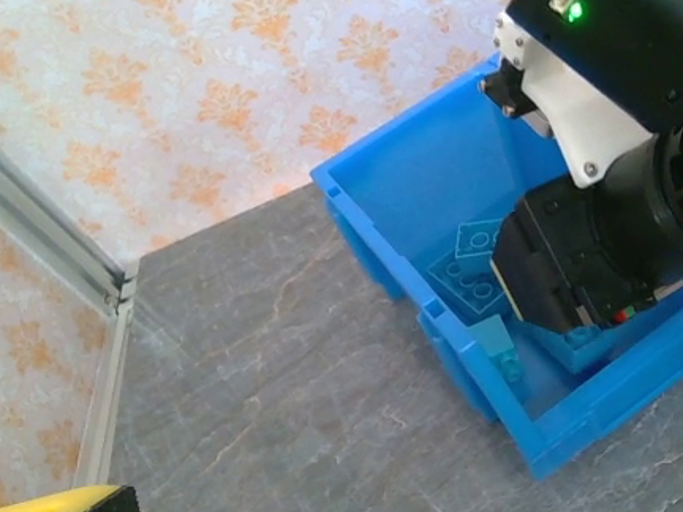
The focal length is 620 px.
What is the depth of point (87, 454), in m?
0.529
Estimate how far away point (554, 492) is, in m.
0.350
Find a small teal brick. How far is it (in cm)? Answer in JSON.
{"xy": [476, 236], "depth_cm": 42.7}
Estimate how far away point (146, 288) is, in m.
0.602
